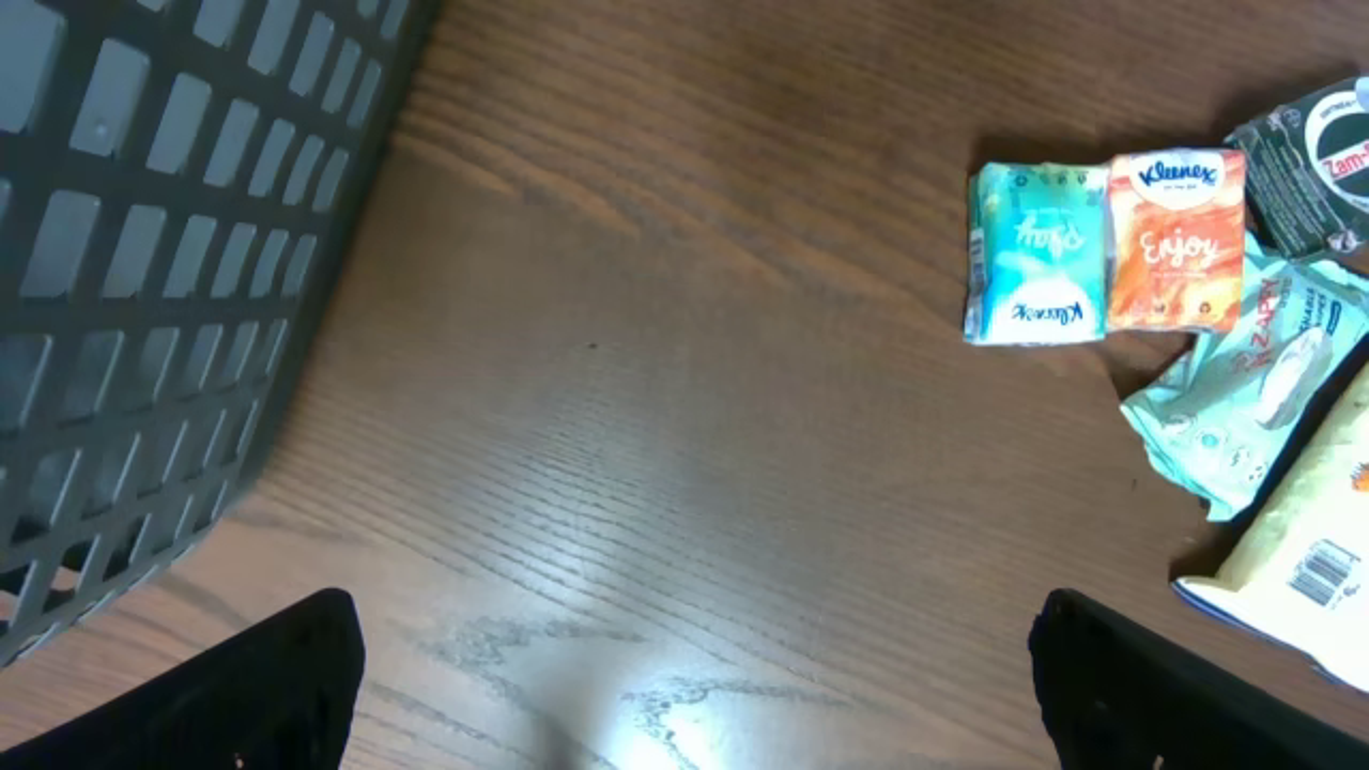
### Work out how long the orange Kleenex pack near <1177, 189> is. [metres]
0.07 metres

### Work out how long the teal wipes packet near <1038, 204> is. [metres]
0.07 metres

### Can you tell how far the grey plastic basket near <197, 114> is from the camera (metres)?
0.18 metres

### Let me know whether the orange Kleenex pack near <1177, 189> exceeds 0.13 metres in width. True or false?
false

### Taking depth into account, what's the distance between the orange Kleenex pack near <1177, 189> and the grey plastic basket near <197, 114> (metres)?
0.34 metres

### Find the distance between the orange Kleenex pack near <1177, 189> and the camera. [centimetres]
28 centimetres

